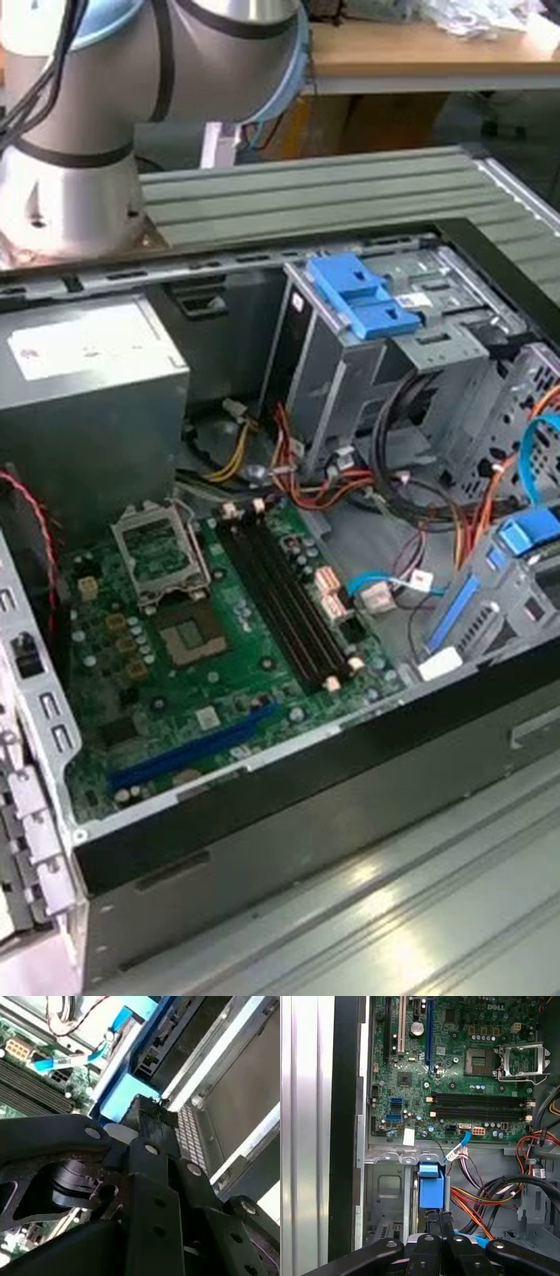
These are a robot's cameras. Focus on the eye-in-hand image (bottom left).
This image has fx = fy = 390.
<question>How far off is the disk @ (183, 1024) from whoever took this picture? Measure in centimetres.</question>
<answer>18.9 cm</answer>
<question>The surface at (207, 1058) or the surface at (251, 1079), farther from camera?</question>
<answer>The surface at (251, 1079)</answer>
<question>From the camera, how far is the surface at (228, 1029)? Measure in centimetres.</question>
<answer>19.0 cm</answer>
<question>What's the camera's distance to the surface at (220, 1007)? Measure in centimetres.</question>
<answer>18.5 cm</answer>
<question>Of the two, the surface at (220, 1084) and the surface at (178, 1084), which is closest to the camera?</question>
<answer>The surface at (178, 1084)</answer>
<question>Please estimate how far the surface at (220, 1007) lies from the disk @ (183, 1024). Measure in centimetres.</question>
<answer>1.9 cm</answer>
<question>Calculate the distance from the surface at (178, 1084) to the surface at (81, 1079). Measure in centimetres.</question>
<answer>15.8 cm</answer>
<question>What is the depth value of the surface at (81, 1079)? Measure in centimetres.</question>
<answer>34.5 cm</answer>
